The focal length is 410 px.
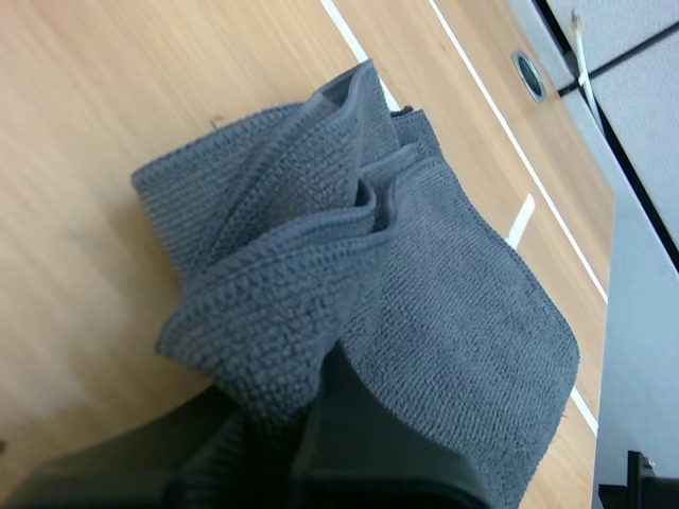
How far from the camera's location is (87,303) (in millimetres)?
108

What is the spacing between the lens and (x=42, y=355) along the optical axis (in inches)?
3.88

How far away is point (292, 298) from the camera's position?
0.099 m

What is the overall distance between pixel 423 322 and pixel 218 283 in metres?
0.102

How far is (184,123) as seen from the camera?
0.146 metres

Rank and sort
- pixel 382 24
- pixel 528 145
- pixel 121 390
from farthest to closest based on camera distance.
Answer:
pixel 528 145
pixel 382 24
pixel 121 390

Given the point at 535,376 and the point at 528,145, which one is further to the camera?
the point at 528,145

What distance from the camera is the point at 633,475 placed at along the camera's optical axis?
0.323 meters

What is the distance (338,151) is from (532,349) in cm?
13.5

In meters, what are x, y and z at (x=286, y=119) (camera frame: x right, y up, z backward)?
(-0.019, 0.043, -0.132)

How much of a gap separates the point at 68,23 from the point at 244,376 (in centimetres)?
12.6

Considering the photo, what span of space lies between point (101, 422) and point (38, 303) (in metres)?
0.033

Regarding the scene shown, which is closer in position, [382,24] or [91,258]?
[91,258]

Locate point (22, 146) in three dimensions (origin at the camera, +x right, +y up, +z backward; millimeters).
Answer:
(-87, 28, -110)

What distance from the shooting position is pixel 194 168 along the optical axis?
12.2cm

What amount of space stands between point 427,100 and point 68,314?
0.253 metres

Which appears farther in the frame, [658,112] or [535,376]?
[658,112]

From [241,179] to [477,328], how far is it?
127mm

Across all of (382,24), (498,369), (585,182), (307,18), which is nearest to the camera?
(498,369)

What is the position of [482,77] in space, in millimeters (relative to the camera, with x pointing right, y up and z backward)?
(125, 162, -379)

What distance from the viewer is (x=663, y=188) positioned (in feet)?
1.957

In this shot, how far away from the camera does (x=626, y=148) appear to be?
592 mm

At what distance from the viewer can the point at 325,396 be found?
0.085 metres
